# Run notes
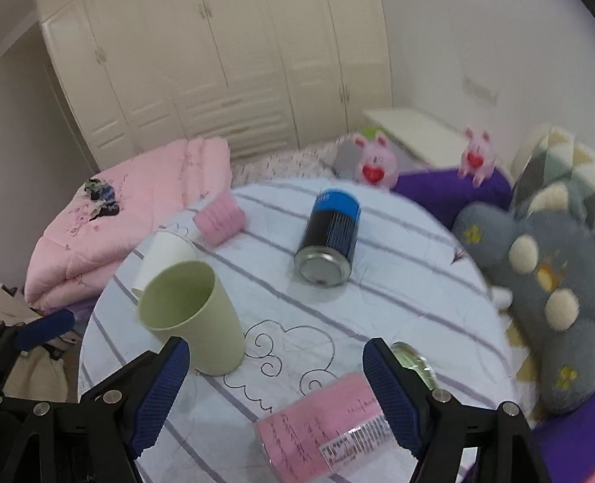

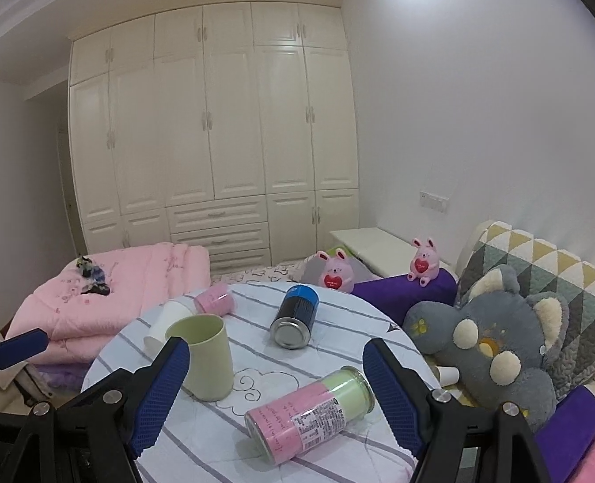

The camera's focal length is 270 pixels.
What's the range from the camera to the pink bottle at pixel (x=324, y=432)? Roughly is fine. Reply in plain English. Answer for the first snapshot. The image puts the pink bottle at pixel (x=324, y=432) at a depth of 144 mm.
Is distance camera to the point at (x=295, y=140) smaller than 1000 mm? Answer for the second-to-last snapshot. nope
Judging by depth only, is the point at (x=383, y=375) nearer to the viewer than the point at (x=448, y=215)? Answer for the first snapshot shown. yep
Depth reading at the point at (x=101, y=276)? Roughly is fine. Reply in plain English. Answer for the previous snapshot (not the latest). The z-distance from the camera to the point at (x=101, y=276) is 779 mm.
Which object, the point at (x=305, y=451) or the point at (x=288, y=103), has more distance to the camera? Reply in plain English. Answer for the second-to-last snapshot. Seen from the camera, of the point at (x=305, y=451) and the point at (x=288, y=103) the further one is the point at (x=288, y=103).
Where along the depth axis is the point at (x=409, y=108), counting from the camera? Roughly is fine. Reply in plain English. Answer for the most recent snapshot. The camera sees the point at (x=409, y=108) at a depth of 1414 mm.
